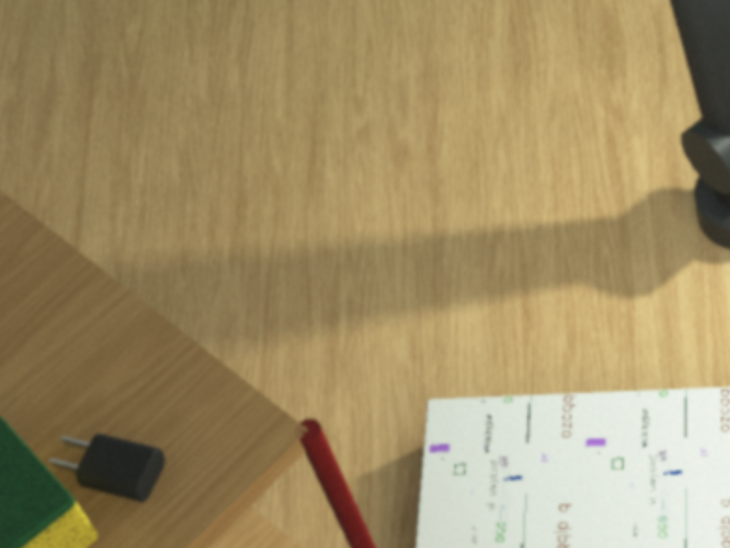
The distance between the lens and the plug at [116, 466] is 98 cm.
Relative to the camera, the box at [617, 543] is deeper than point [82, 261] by 29 cm.
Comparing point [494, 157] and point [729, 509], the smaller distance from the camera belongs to point [729, 509].
